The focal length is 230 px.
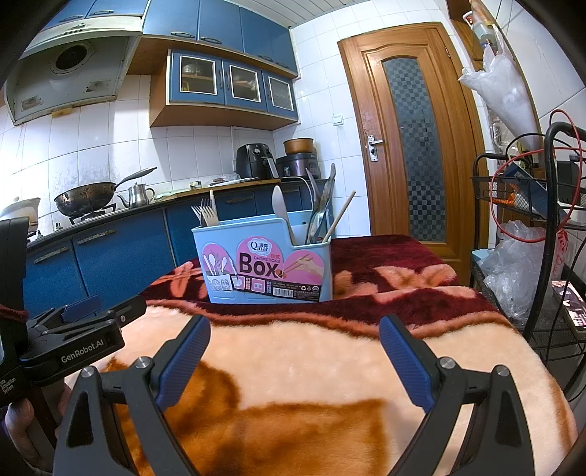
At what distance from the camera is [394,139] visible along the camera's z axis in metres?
1.189

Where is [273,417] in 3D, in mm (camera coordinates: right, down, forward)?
(-14, 112, 124)

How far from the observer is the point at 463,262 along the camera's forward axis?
1.167 m

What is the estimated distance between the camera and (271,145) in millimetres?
1818

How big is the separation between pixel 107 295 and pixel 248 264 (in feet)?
2.191

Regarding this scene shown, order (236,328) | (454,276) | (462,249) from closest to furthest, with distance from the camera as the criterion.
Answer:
(236,328) < (454,276) < (462,249)

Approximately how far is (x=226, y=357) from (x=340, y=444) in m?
0.135

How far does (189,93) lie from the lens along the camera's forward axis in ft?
2.904

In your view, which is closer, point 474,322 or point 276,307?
point 474,322

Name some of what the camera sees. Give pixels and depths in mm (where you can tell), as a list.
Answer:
- wooden chopstick (340, 215)
- pale spoon (279, 205): 260 mm

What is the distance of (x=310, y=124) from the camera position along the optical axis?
5.169ft

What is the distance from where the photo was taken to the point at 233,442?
0.103 metres

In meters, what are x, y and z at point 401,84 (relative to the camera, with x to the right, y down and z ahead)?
(0.705, -1.111, 1.023)

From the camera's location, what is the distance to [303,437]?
10.5 cm

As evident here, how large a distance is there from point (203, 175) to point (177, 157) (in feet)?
0.749

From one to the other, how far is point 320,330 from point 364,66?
1676 millimetres

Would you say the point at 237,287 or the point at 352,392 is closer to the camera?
the point at 352,392

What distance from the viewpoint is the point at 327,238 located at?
282mm
